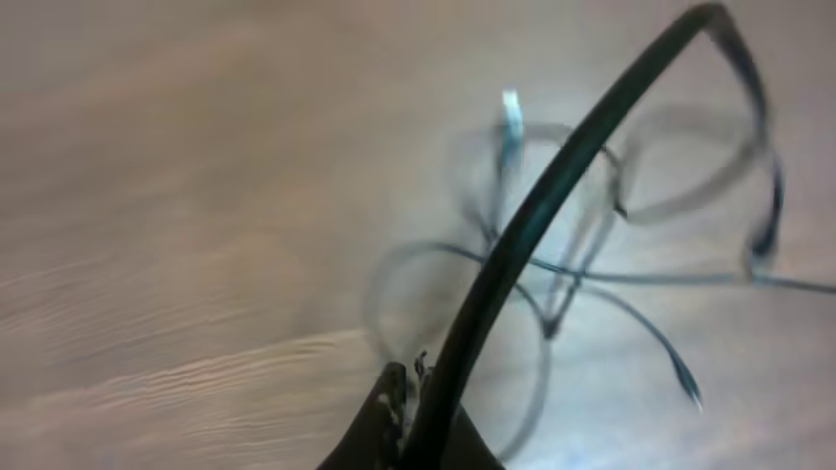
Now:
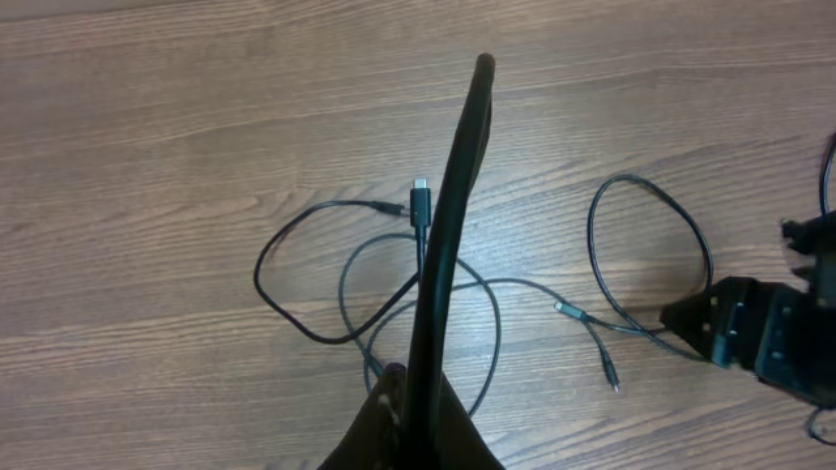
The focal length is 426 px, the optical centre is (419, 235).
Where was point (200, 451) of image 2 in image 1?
out of view
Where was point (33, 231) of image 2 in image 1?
[82, 287]
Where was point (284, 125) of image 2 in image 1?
[294, 152]
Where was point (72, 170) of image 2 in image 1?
[108, 224]
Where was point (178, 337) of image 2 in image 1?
[218, 378]
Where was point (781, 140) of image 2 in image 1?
out of view
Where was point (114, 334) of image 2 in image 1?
[161, 379]
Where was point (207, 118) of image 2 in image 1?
[220, 155]
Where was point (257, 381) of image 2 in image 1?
[298, 417]
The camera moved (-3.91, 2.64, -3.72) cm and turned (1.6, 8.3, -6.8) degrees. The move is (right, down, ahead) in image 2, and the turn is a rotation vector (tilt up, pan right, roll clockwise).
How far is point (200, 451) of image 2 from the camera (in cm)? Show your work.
In image 1: out of view, so can't triangulate
Estimated depth ≈ 43.6 cm
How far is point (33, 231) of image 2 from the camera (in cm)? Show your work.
In image 1: (82, 287)
Lens distortion: small
With the camera's turn undone = (82, 287) rotated by (-1.6, -8.3, 6.8) degrees = (-39, 257)
Parallax in x = -39 - 33 = -72 px
Pixels from centre = -39 - 419 = -458 px
Depth = (focal length · move right - pixels from centre · move ahead) / parallax = (426 · (-3.91) - (-458) · (-3.72)) / (-72) = (-1665.66 - 1703.76) / (-72) = -3369.42 / (-72) = 46.8 cm
